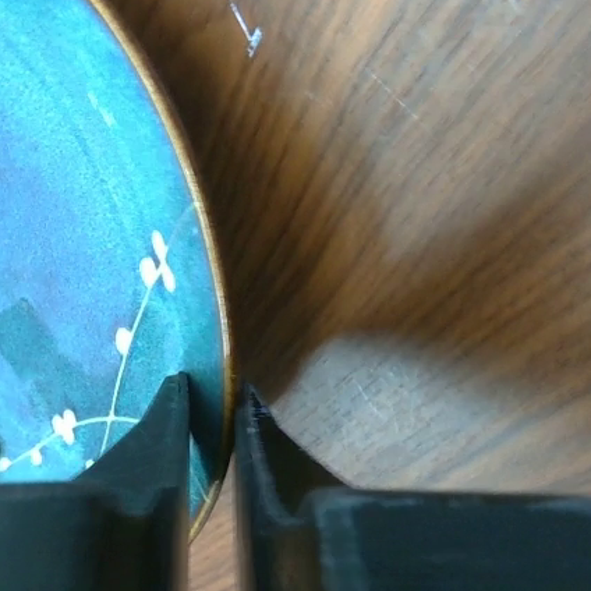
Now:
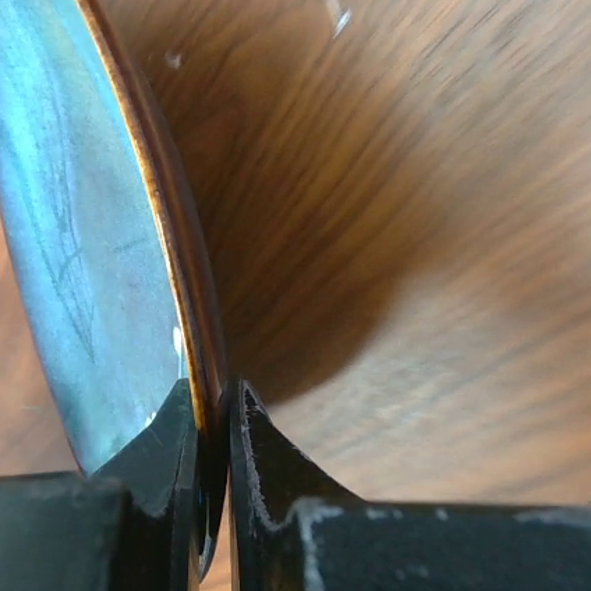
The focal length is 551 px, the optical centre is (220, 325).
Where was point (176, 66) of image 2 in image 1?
hidden
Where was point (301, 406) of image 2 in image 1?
hidden
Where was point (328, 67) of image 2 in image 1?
[248, 97]
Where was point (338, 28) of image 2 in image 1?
[251, 49]
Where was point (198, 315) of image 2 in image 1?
moved
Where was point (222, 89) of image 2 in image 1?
hidden
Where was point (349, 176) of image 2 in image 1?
[293, 223]
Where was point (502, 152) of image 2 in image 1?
[473, 181]
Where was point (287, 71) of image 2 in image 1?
[203, 107]
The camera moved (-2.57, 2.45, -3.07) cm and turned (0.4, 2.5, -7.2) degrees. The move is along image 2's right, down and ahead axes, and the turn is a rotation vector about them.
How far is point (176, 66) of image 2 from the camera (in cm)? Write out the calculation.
Match in image 1: hidden, so can't triangulate
Depth ~ 20.0 cm
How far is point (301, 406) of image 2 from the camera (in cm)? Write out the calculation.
Match in image 1: hidden, so can't triangulate
Depth ~ 22.0 cm
